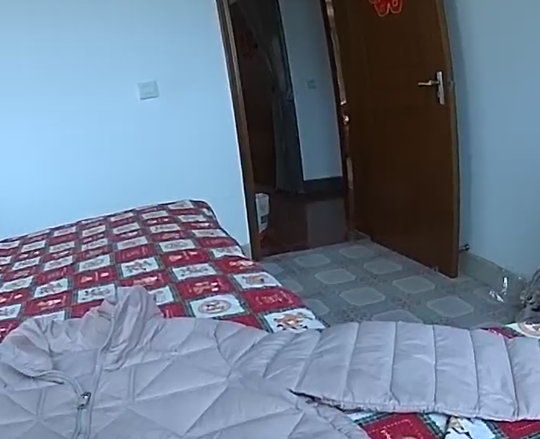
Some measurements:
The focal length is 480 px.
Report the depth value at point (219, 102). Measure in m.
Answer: 2.437m
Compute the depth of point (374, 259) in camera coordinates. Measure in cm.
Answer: 260.7cm
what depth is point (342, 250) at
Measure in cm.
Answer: 277.2cm
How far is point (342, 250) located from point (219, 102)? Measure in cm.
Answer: 108.3cm
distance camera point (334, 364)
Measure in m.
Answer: 0.466m
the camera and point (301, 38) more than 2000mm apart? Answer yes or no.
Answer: yes
